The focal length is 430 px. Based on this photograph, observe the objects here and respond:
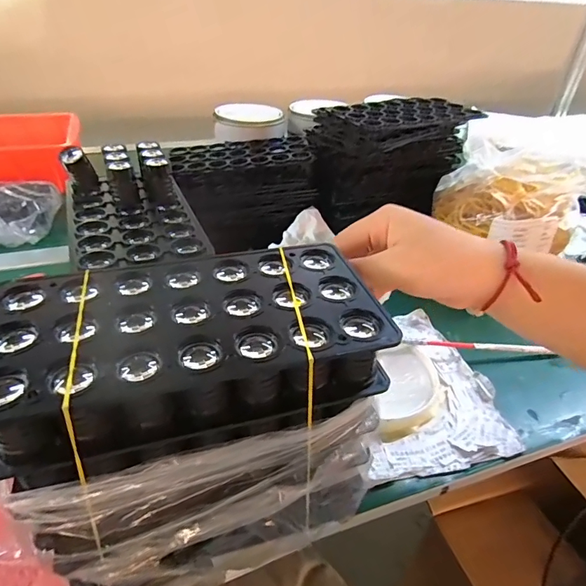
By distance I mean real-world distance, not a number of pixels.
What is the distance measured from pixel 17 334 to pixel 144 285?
0.064 m

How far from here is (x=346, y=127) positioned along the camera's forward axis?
52.6cm

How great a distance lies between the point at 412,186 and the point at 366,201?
7.6cm

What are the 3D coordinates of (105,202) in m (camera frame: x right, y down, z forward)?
(-0.169, -0.080, 0.390)

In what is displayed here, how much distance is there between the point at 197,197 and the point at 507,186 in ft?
1.268

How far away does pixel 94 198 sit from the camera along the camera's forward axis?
15.67 inches

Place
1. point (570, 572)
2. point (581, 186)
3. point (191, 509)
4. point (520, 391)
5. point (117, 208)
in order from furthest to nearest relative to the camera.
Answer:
point (570, 572), point (581, 186), point (520, 391), point (117, 208), point (191, 509)

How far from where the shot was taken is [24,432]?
0.173 metres

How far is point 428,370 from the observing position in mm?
424

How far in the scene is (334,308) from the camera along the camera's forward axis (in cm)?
22.7

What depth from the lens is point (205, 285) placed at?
239 millimetres

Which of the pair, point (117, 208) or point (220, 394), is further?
point (117, 208)

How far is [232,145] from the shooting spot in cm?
62.0

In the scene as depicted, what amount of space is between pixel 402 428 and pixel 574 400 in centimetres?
18.6

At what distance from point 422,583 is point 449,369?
0.665 m

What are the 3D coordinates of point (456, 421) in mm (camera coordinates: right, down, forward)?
(151, 119, 387)

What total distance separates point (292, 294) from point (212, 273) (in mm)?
50

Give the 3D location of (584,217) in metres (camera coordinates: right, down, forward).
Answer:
(0.447, -0.114, 0.666)

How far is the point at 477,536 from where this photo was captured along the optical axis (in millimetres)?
718

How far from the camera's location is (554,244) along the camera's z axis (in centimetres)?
52.7

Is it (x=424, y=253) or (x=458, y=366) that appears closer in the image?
(x=424, y=253)

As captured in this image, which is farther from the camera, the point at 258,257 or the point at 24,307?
the point at 258,257

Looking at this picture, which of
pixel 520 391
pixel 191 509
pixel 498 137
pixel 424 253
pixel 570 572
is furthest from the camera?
pixel 498 137
